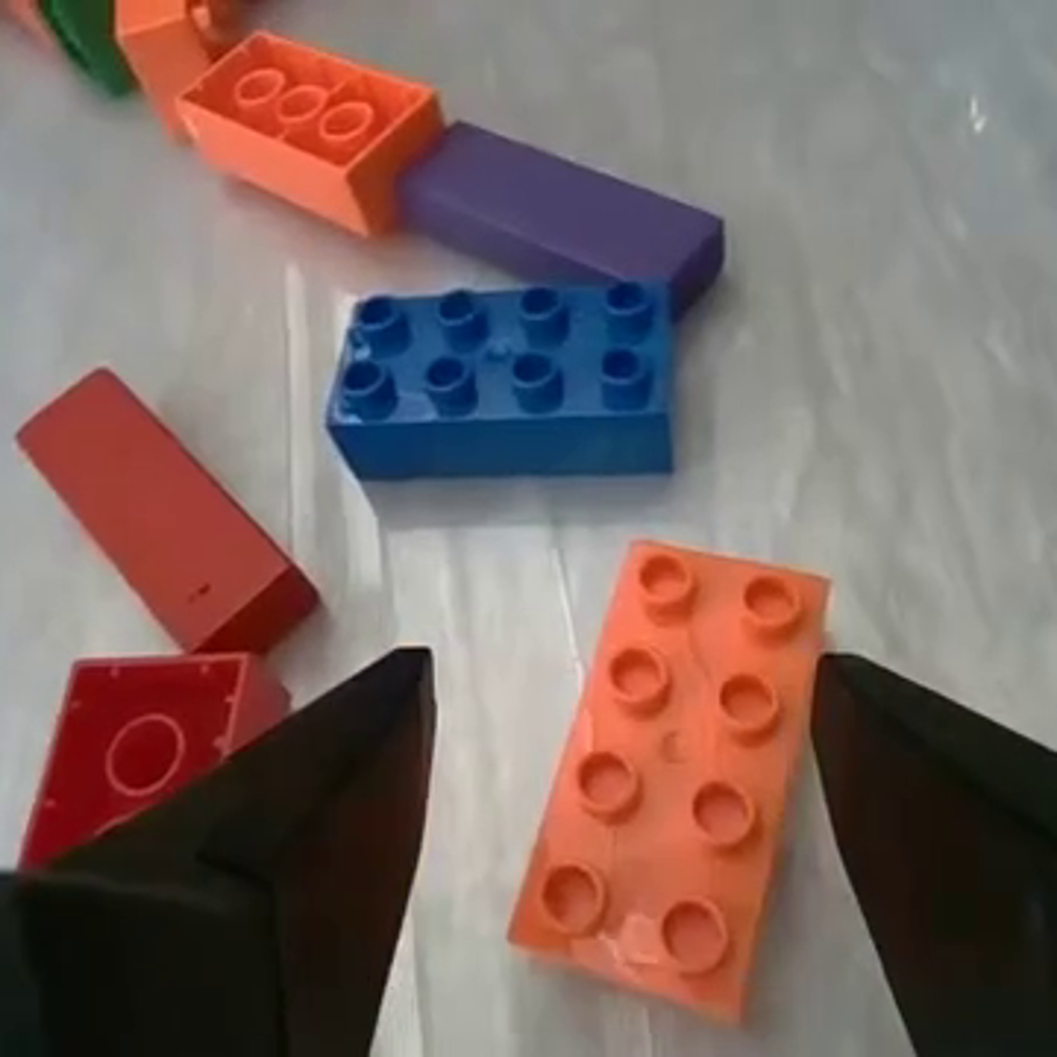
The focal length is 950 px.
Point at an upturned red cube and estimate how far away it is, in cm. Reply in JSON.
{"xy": [148, 750], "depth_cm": 15.1}
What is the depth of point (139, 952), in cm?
4.6
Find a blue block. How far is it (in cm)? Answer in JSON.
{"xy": [509, 383], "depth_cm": 17.0}
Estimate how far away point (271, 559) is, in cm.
16.9
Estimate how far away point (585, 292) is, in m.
0.181
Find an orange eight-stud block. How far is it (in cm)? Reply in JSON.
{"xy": [679, 750], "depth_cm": 13.1}
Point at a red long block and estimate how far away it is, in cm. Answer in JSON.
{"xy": [165, 550], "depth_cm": 17.5}
